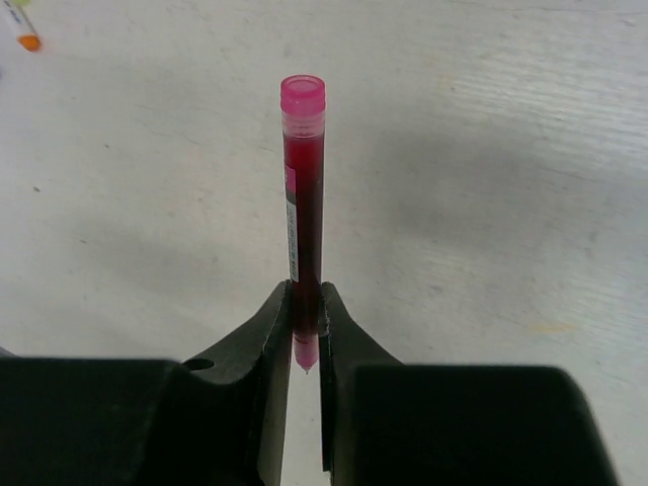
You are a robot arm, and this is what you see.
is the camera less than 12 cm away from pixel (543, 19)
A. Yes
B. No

B.

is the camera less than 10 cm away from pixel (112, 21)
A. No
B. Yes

A.

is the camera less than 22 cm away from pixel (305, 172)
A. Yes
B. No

A.

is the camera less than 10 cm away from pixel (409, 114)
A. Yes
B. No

B.

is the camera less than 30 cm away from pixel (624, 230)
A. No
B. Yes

B.

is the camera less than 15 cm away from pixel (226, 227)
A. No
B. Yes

A.

